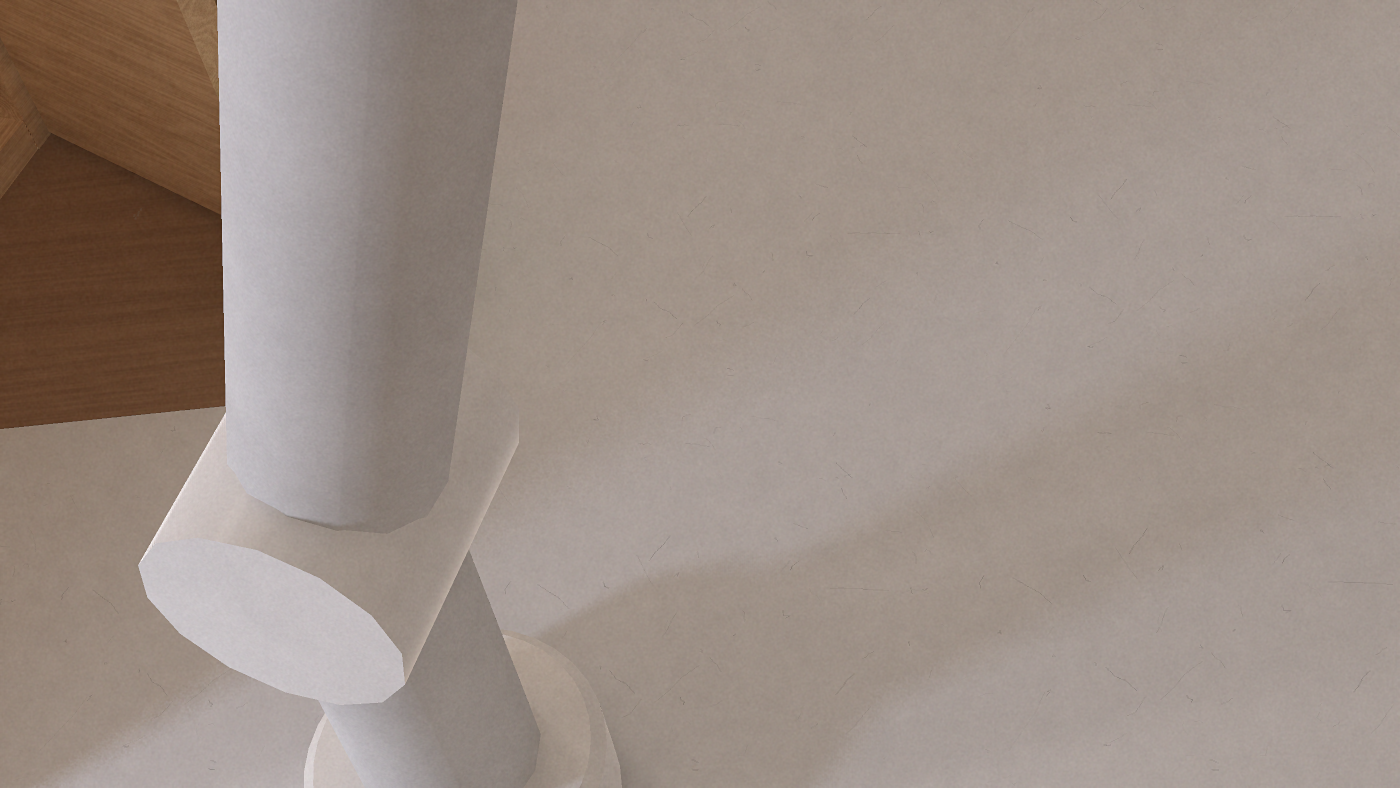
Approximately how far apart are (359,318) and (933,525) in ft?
1.049

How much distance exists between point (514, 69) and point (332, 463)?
1.405 feet

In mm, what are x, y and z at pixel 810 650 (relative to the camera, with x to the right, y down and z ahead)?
(35, 81, 691)

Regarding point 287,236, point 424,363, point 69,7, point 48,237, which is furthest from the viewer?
point 48,237

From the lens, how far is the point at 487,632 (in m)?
0.588

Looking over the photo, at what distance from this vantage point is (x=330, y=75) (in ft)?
1.231

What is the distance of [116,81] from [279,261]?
427 millimetres

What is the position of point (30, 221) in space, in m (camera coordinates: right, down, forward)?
(-0.266, -0.069, 0.867)

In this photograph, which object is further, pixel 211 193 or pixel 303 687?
pixel 211 193

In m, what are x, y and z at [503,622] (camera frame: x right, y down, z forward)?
(-0.064, 0.075, 0.714)

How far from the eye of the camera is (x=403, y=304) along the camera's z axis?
43.5cm

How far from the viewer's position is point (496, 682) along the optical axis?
59.8cm

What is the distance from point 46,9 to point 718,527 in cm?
32.3

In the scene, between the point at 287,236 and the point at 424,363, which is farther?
the point at 424,363

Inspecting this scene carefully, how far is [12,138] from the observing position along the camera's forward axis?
878mm

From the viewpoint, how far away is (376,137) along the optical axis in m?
0.389

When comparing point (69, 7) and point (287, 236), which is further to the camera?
point (69, 7)

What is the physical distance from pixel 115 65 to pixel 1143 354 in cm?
38.9

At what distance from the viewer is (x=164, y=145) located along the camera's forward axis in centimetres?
83.5

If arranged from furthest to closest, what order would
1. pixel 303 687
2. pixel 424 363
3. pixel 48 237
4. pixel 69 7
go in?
1. pixel 48 237
2. pixel 69 7
3. pixel 303 687
4. pixel 424 363

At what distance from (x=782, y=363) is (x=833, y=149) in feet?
0.347

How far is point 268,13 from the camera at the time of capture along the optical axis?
14.53 inches

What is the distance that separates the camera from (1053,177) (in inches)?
31.67
